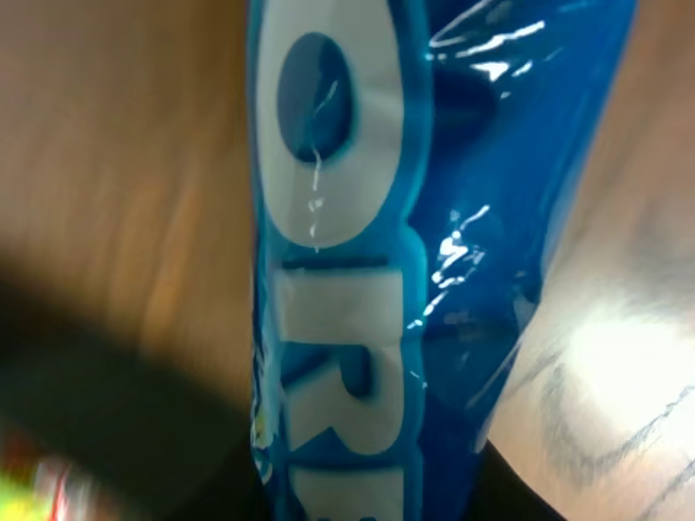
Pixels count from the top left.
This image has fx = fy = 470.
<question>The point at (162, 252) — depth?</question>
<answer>9.9 inches</answer>
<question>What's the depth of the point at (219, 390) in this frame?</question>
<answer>10.5 inches</answer>
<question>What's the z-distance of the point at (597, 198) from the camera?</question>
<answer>7.0 inches</answer>
